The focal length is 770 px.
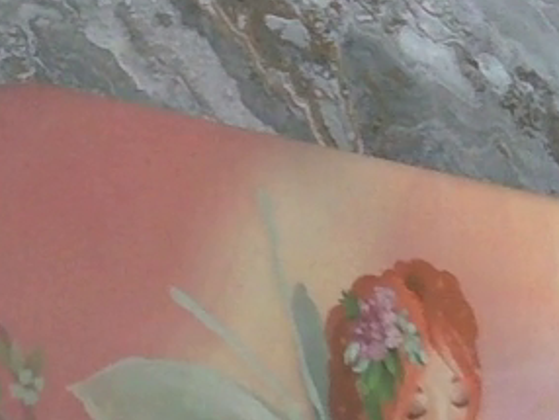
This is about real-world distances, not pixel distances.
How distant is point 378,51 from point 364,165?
14.5 centimetres

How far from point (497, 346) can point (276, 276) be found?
0.150 ft

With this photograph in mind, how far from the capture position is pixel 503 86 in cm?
29.1

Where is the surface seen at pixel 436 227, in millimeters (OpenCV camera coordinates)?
(24, 3, 123)

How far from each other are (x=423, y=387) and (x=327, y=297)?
22 mm

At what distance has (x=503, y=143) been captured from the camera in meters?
0.285

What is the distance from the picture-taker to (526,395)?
0.129 m

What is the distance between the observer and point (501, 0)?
0.299m

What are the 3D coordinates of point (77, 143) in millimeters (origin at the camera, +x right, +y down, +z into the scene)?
(-24, -8, 88)

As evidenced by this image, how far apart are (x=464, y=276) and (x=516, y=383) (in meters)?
0.021

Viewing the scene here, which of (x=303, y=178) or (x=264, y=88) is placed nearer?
(x=303, y=178)

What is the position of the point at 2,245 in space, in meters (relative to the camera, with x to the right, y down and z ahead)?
(-0.030, 0.004, 0.080)

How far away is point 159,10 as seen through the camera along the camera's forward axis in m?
0.203

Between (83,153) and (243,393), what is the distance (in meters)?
0.035

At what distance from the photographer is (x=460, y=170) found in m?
0.267

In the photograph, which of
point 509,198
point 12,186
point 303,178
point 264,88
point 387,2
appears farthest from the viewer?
point 387,2

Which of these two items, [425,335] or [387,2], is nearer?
[425,335]

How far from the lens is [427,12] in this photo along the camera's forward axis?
0.890 ft

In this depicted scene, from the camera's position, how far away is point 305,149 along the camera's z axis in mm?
110

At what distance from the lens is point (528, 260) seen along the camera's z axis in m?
0.136

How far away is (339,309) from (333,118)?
135 millimetres

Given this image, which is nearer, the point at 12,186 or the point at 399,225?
the point at 12,186

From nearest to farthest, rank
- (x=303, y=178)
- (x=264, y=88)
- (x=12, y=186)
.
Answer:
(x=12, y=186)
(x=303, y=178)
(x=264, y=88)
